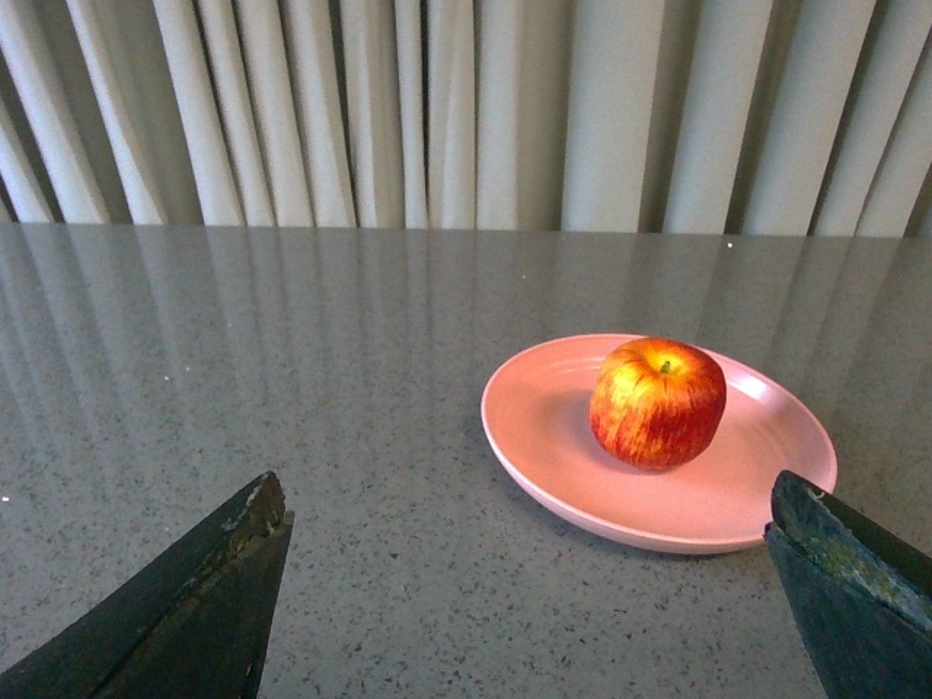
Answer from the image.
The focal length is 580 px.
How deep is the apple relative to the fingertips, in the gripper's pointing direction?
16.4 centimetres
How far should the end effector advance along its axis to be level with the plate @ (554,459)?
18.6 centimetres
What lateral offset separates the plate from the gripper's fingertips?
right by 4.3 centimetres
Tell me the sideways offset of the apple relative to the end effector.
right by 8.8 centimetres
